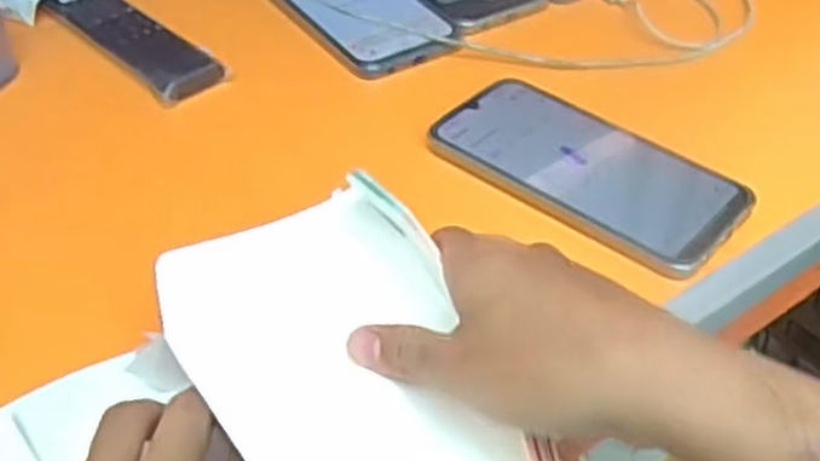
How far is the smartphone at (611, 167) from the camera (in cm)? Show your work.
Opposite edges: (454, 107), (724, 241)
Actual size across the view ≈ 16.4 cm
Apparent size = sqrt((724 - 454)^2 + (241 - 107)^2) = 301 px
Focal length ≈ 890 px
Depth = focal length * actual size / apparent size = 890 * 16.4 / 301 = 48.5 cm
